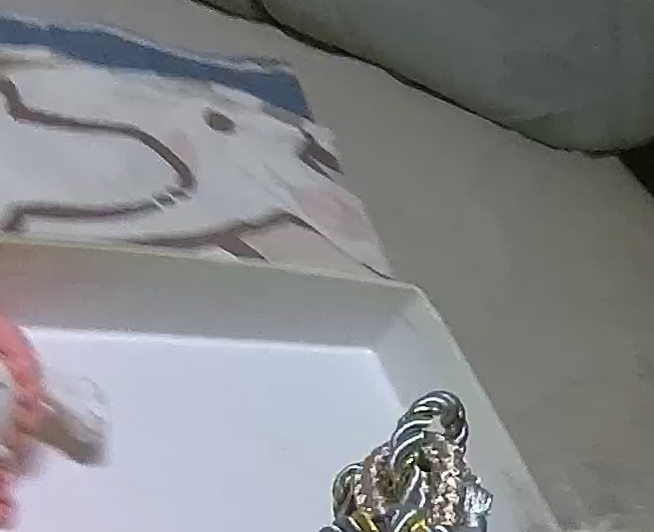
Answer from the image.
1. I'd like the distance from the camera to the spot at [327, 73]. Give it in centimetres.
73.9
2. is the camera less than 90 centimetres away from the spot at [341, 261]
Yep
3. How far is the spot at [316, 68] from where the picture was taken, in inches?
29.0
